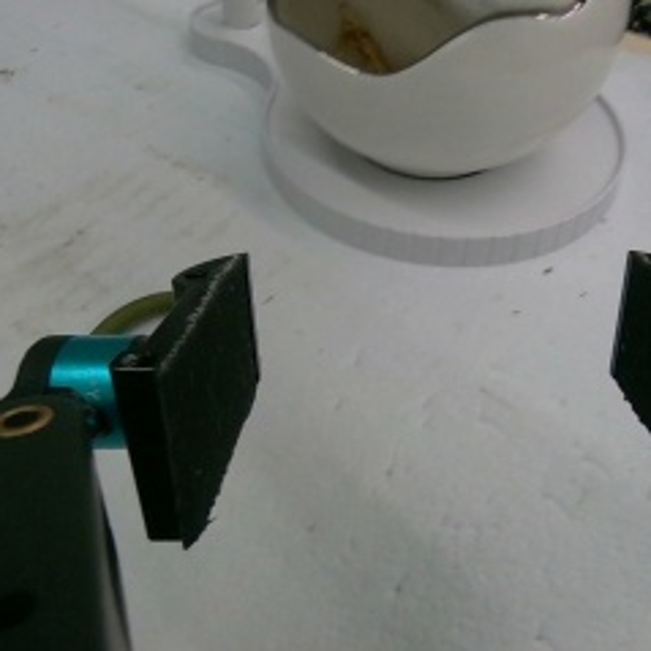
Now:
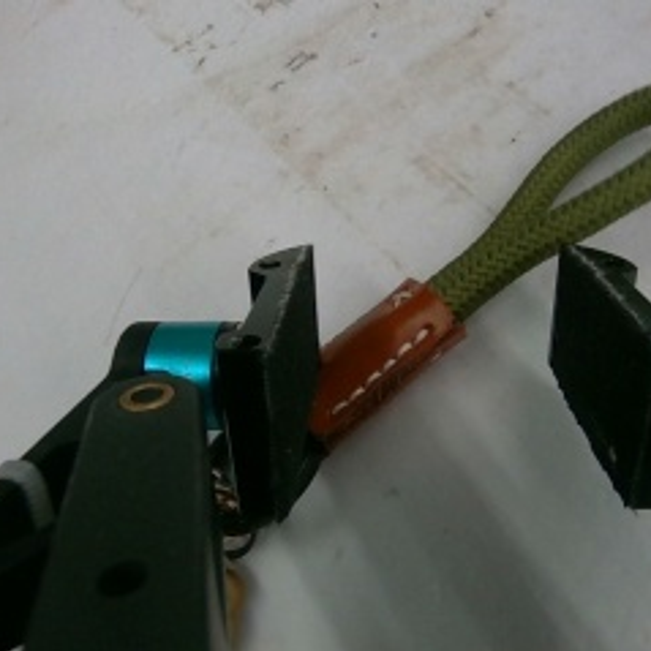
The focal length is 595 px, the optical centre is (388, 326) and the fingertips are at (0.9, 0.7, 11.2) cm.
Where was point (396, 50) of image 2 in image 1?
[13, 255]
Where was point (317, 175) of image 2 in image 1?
out of view
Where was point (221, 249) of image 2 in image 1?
out of view
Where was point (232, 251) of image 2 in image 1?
out of view
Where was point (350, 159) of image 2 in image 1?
out of view
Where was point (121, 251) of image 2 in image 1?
out of view
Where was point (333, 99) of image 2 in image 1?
out of view
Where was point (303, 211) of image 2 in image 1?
out of view
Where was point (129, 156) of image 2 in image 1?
out of view
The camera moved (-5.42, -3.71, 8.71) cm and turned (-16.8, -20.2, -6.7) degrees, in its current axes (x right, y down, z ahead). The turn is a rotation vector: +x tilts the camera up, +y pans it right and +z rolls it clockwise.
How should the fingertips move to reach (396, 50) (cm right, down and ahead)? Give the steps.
In image 1: (13, 255)
Lens distortion: small
Corrected for the turn = (13, 255) rotated by (16.8, 20.2, 6.7) degrees = (263, 58)
Shift in x = 263 - 396 = -133 px
Pixels from centre = 263 - 388 = -125 px
Depth = (focal length * move right - pixels from centre * move ahead) / shift = (595 * (-5.42) - (-125) * 8.71) / (-133) = (-3224.9 - (-1088.75)) / (-133) = -2136.15 / (-133) = 16.1 cm
Right of the camera = (x - centre x) * depth / focal length = (396 - 388) * 16.1 / 595 = 0.2 cm
Down from the camera = (y - centre y) * depth / focal length = (50 - 326) * 16.1 / 595 = -7.5 cm
Offset = (right, down, depth) - fingertips = (0.2, -7.5, 16.1) - (0.9, 0.7, 11.2) = (-0.7, -8.2, 4.9) cm
If I closed now, would that point be between the fingertips? no
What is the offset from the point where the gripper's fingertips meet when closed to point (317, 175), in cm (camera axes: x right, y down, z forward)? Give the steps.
In image 1: out of view, so can't triangulate
Depth by eye: about 14.1 cm
Right of the camera = (x - centre x) * depth / focal length = (317 - 388) * 14.1 / 595 = -1.7 cm
Down from the camera = (y - centre y) * depth / focal length = (175 - 326) * 14.1 / 595 = -3.6 cm
Offset = (right, down, depth) - fingertips = (-1.7, -3.6, 14.1) - (0.9, 0.7, 11.2) = (-2.6, -4.3, 2.9) cm
If I closed now, would that point be between the fingertips? no
